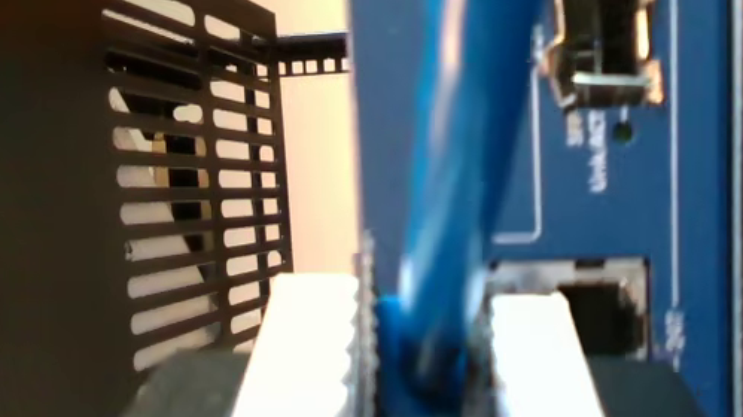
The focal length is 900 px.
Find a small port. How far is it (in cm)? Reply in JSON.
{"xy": [599, 64], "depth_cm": 10.8}
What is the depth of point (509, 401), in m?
0.086
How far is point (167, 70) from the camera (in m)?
0.398
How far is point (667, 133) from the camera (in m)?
0.108
